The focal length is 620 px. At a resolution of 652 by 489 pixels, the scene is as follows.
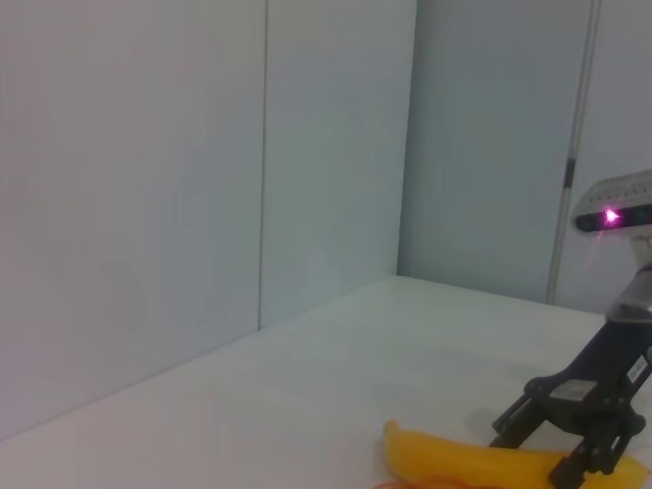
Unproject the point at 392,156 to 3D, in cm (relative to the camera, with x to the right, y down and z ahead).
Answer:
(12.7, -15.7, 107.0)

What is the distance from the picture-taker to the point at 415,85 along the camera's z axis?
3.630 ft

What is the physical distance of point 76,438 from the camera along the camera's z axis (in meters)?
0.528

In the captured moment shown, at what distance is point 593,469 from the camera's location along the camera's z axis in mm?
432

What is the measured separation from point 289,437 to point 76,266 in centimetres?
23.9

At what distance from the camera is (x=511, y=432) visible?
0.502 metres

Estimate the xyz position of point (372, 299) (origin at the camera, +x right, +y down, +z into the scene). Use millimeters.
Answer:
(84, 82, 977)

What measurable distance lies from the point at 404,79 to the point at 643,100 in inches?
14.35

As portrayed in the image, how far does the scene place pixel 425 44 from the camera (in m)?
1.083

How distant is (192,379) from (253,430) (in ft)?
0.412

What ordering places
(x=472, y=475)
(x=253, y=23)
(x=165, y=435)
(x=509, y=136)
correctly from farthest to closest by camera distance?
(x=509, y=136)
(x=253, y=23)
(x=165, y=435)
(x=472, y=475)

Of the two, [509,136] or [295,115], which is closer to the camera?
[295,115]

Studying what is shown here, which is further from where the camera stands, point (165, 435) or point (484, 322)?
point (484, 322)

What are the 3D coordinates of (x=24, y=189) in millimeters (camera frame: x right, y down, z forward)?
(-231, -45, 492)

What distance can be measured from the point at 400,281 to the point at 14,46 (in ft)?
2.501

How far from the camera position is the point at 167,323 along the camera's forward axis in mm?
659

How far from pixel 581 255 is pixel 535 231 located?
3.15 inches

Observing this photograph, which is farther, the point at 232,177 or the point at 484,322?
the point at 484,322

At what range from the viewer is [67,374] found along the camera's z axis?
560 mm

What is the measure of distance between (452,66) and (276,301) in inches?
20.86

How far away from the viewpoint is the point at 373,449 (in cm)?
52.9

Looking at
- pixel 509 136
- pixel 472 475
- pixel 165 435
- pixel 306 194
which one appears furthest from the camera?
pixel 509 136

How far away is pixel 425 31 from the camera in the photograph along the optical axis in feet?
3.539
